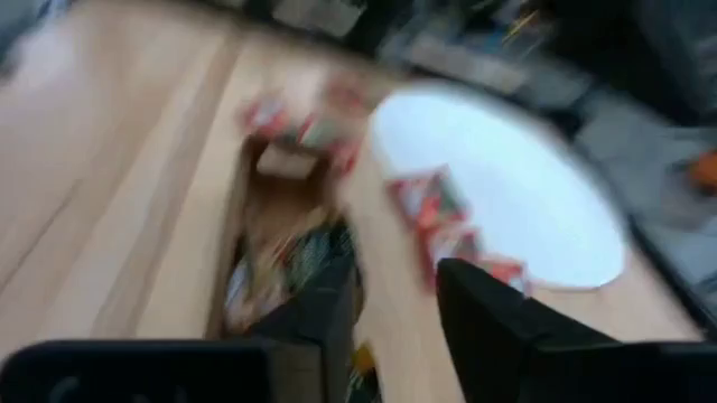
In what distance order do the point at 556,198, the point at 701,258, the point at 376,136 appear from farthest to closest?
1. the point at 701,258
2. the point at 556,198
3. the point at 376,136

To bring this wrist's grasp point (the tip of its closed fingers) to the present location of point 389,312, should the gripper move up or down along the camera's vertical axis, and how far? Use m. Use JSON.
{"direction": "down", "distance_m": 0.064}

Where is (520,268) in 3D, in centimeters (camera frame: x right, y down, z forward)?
(15.0, 6.1, 33.7)

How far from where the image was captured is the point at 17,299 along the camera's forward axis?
19.5 cm

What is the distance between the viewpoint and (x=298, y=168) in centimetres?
29.0

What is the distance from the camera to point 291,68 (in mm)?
473

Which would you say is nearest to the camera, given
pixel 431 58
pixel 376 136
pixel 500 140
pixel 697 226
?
pixel 376 136

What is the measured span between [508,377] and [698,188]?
428.8cm

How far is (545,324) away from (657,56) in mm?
163

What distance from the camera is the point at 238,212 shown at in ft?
0.794

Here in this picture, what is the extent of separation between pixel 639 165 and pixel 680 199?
0.408 meters

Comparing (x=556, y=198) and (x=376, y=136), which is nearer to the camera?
(x=376, y=136)

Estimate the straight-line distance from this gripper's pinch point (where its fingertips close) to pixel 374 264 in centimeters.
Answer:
19.1

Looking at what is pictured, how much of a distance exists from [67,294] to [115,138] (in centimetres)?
14.2

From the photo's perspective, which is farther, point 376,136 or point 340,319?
point 376,136

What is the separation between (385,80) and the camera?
54.5 centimetres

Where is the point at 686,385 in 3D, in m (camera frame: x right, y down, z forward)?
(0.032, 0.018, 0.036)

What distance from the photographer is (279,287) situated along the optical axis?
0.601 feet

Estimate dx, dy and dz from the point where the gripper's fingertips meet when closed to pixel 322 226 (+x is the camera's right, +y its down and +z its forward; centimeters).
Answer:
(-3.3, -0.5, 10.2)

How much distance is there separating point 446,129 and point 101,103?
39.1 centimetres

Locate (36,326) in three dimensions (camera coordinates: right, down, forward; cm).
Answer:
(-17.2, 6.5, 19.0)

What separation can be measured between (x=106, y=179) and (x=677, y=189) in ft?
12.865

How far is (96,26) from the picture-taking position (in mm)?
388

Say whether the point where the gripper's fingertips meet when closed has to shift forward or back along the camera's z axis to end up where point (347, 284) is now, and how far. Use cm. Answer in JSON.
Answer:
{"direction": "back", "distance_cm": 2.8}

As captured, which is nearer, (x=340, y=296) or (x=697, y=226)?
(x=340, y=296)

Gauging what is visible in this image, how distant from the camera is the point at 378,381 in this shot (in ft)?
0.583

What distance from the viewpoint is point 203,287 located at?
23.5cm
